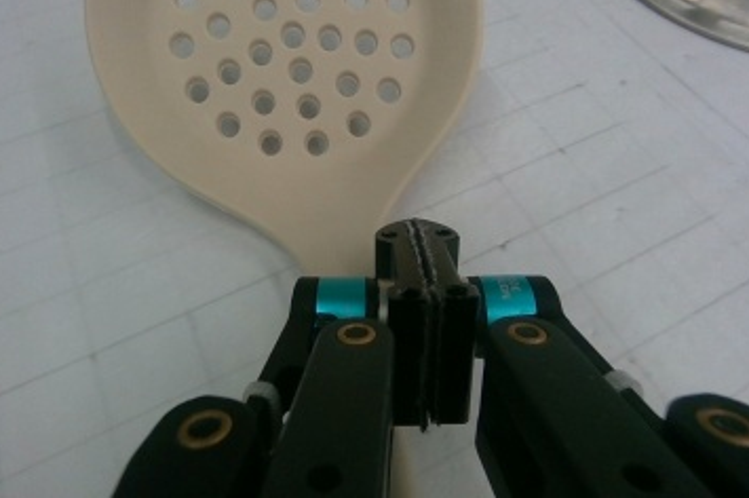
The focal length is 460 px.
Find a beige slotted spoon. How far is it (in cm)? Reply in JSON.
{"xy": [285, 91], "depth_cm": 11.0}
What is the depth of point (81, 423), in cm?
10.4
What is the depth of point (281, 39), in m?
0.110
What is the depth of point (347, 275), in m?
0.101
